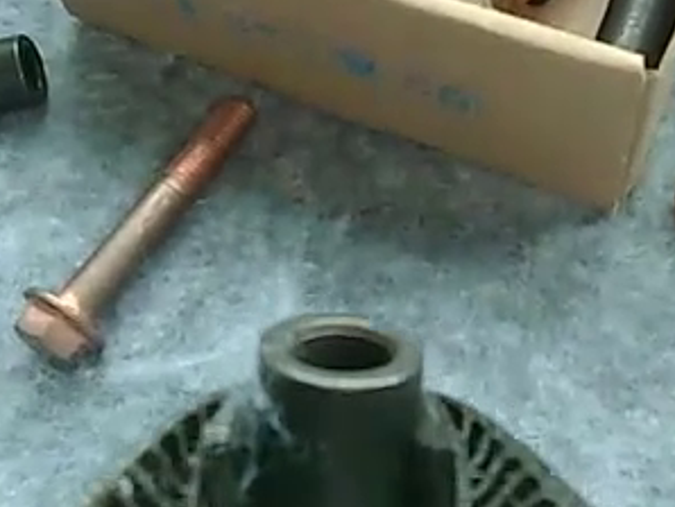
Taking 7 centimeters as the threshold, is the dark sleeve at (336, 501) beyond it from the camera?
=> yep
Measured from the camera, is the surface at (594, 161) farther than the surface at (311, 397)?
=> yep
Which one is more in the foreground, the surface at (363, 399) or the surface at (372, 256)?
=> the surface at (363, 399)
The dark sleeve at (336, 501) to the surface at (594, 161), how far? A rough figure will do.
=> 12 centimeters
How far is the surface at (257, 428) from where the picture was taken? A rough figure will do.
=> 12 centimeters
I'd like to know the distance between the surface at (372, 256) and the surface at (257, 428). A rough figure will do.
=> 12 centimeters
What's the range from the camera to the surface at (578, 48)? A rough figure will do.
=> 18 centimeters
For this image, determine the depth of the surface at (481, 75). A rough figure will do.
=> 20 centimeters
